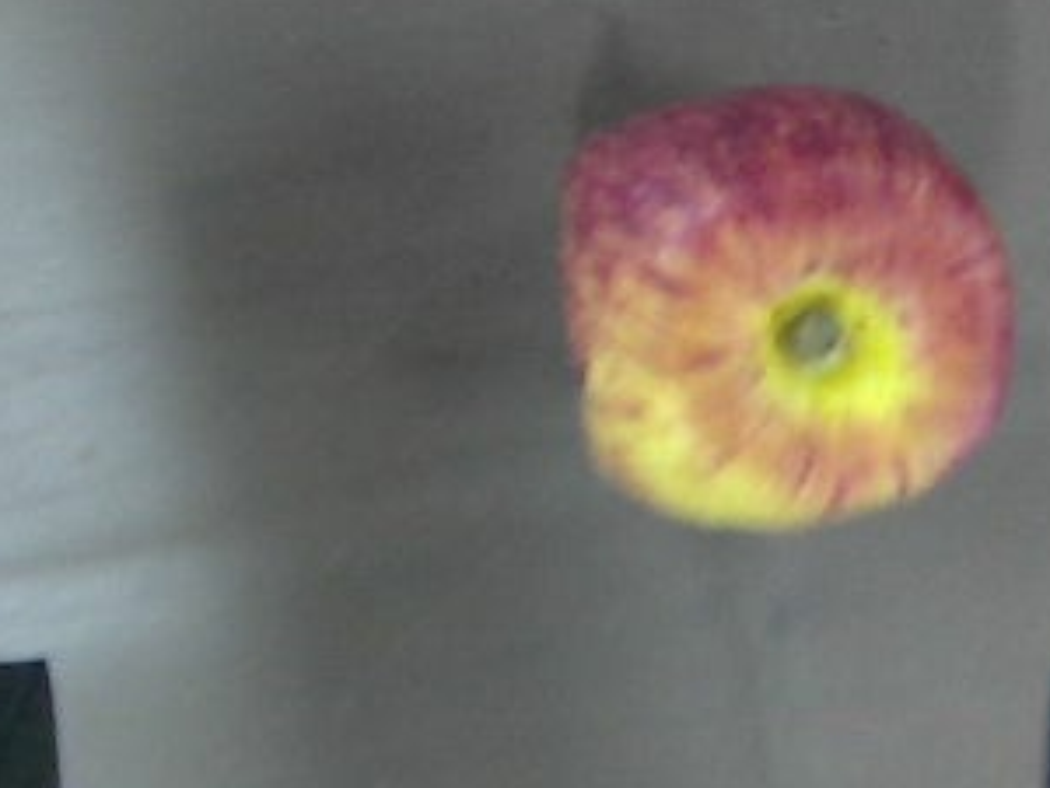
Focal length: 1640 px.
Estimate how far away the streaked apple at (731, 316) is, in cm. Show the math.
Physical size ~ 5.8 cm
Opposite edges: (571, 344), (1006, 269)
Size in the image = sqrt((1006 - 571)**2 + (344 - 269)**2) = 441 px
Distance from the camera = focal length * physical size / size in the image = 1640 * 5.8 / 441 = 21.6 cm
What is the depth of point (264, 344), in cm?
23.4
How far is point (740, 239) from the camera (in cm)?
20.8
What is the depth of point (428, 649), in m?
0.241
